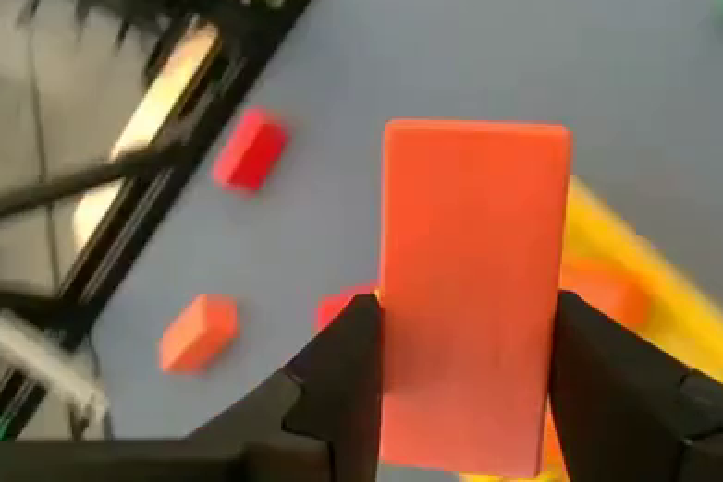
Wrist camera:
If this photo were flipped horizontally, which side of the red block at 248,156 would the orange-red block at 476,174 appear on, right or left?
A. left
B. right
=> A.
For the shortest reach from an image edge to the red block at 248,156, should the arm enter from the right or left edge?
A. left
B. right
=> A.
